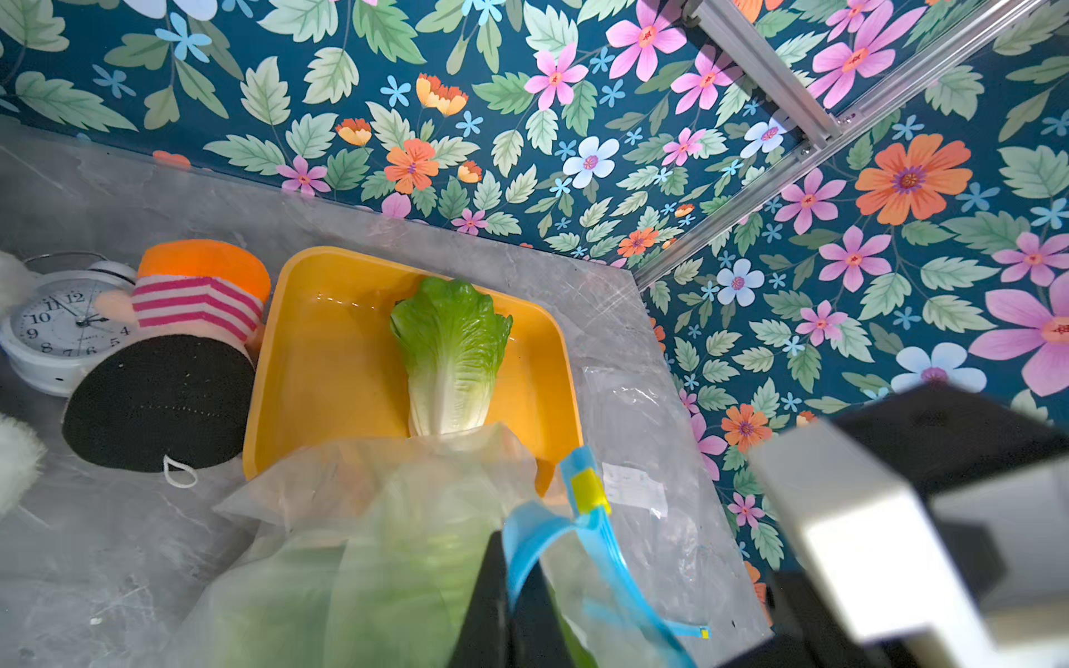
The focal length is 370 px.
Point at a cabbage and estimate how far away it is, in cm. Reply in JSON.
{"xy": [451, 332], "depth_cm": 40.5}
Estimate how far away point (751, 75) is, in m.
0.467
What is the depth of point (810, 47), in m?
0.475
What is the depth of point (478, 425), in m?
0.402
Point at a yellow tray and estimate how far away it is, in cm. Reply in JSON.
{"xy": [332, 379], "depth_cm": 40.3}
